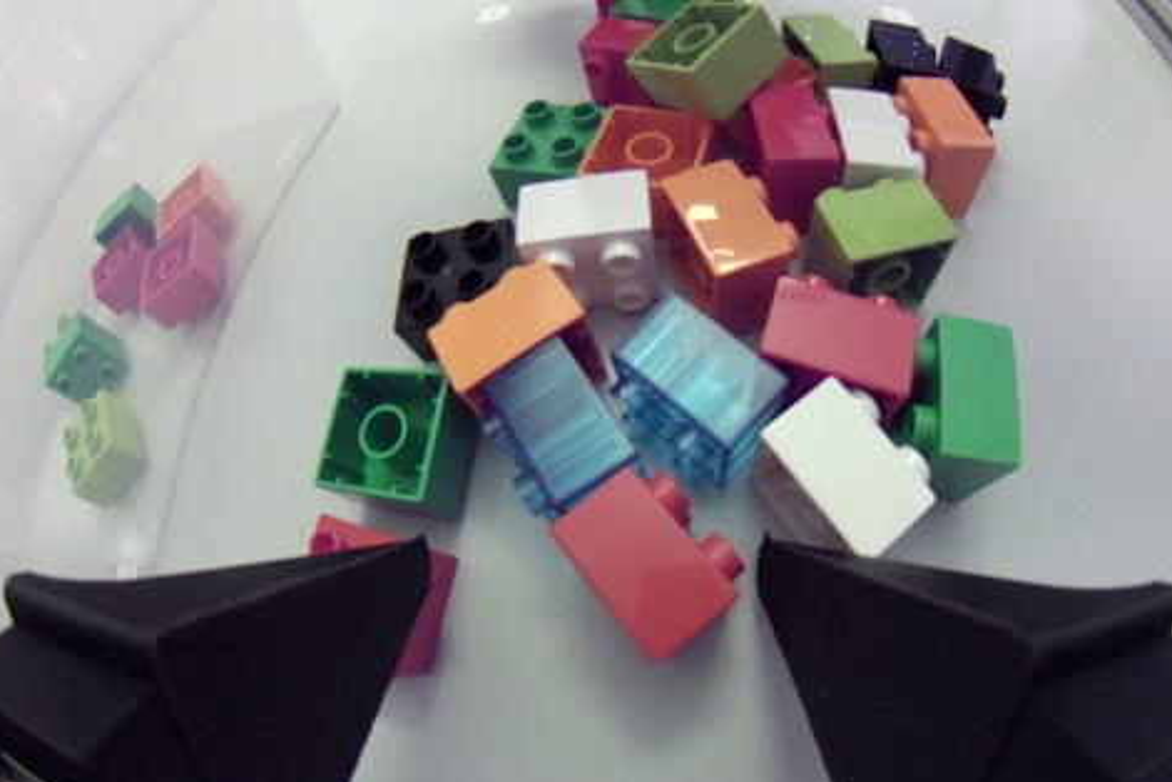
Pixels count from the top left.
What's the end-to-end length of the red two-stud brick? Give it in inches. 1.2 inches or so.
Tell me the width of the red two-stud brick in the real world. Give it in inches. Probably around 0.7 inches.
